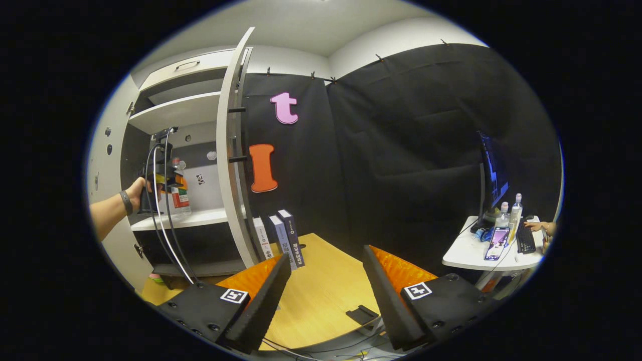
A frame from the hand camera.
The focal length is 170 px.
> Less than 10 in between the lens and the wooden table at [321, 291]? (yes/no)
no
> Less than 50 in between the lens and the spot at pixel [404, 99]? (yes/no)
yes
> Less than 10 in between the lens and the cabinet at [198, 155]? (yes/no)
no
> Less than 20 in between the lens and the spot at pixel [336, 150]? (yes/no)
no
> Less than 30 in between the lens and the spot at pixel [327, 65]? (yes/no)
no
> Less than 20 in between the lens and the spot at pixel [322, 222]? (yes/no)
no
